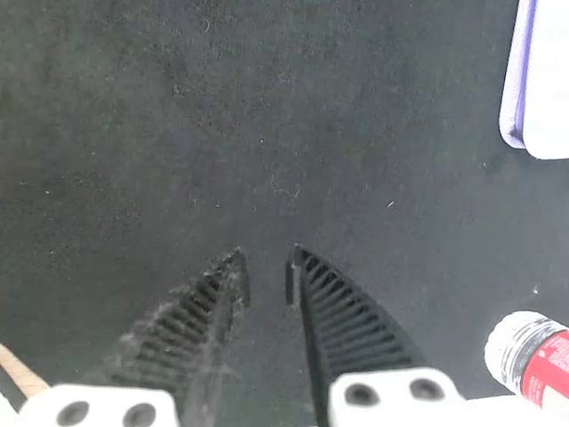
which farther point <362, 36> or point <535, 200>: Point <535, 200>
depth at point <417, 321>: 0.279 m
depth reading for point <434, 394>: 0.077 m
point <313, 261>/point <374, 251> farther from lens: Point <374, 251>
